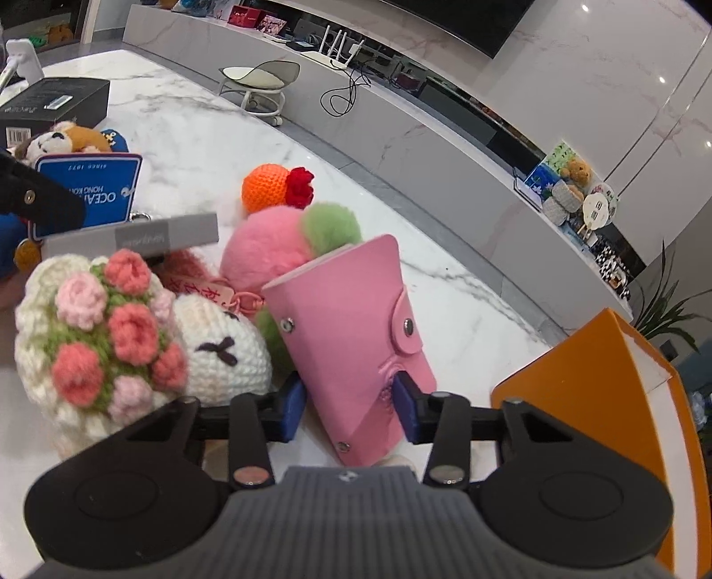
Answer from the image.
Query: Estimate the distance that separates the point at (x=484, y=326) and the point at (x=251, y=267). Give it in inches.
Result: 8.7 inches
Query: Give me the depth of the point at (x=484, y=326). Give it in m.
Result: 0.288 metres
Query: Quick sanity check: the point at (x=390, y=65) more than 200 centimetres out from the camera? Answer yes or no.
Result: no
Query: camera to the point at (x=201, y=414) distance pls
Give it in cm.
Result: 8.1 centimetres
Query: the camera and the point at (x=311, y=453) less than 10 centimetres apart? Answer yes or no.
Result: no
